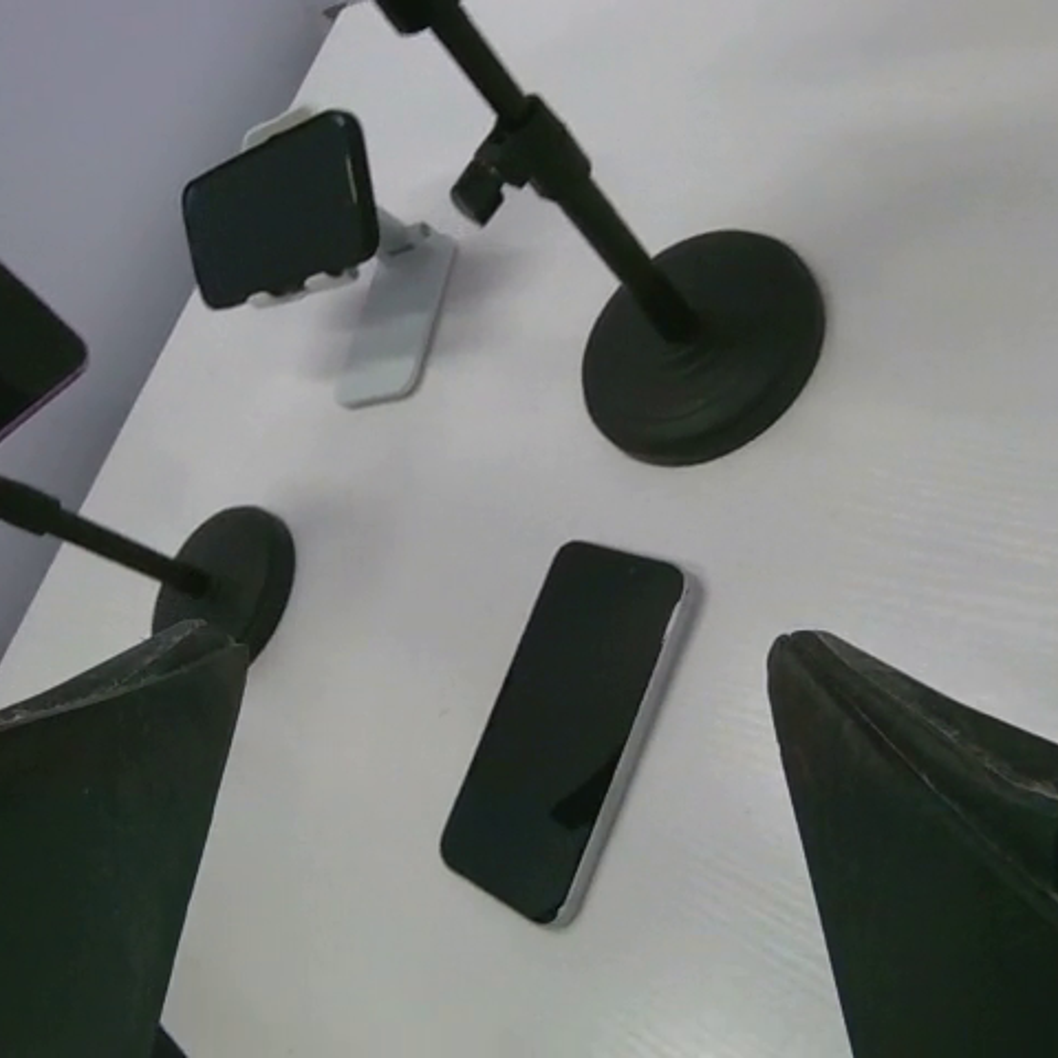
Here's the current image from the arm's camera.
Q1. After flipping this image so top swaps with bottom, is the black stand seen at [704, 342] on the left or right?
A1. right

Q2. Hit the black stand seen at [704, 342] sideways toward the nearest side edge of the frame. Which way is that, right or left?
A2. right

